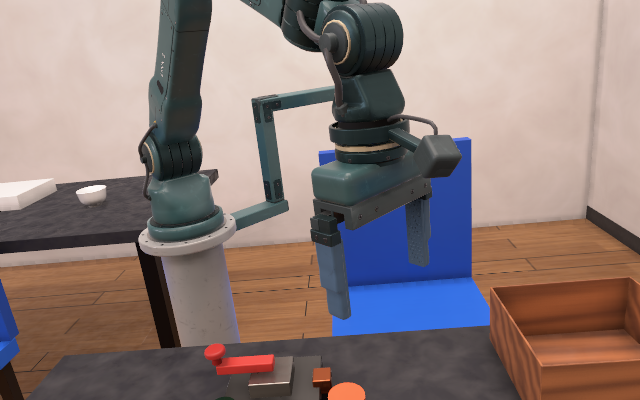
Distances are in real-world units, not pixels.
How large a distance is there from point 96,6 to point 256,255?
5.709 ft

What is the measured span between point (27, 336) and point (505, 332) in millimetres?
2460

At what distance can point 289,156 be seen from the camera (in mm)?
2924

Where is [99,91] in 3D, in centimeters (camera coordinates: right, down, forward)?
(-134.3, -66.1, 283.3)

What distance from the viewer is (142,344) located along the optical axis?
2.150m

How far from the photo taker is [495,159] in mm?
2891

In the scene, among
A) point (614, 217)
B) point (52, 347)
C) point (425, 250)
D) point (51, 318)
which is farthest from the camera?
point (614, 217)

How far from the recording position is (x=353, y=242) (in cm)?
143.7

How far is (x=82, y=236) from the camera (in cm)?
138.1

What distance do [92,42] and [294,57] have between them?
1.196 meters

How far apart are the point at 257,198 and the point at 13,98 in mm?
1610

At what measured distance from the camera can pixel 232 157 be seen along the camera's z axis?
9.636 ft

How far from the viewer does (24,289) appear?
112.20 inches

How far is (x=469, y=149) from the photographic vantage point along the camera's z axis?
133.6 cm

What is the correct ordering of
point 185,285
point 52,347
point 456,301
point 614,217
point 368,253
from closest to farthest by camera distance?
point 185,285, point 456,301, point 368,253, point 52,347, point 614,217

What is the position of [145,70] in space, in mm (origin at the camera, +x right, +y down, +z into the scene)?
(-1045, -776, 2786)

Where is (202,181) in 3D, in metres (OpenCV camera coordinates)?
(-0.212, -0.033, 0.840)

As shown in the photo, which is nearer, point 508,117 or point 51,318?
point 51,318

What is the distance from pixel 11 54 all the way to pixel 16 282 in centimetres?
141.0

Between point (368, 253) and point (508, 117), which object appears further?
point (508, 117)

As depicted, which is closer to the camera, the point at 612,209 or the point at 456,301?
the point at 456,301

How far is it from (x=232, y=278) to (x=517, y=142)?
1.907 meters

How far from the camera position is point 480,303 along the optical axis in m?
1.316
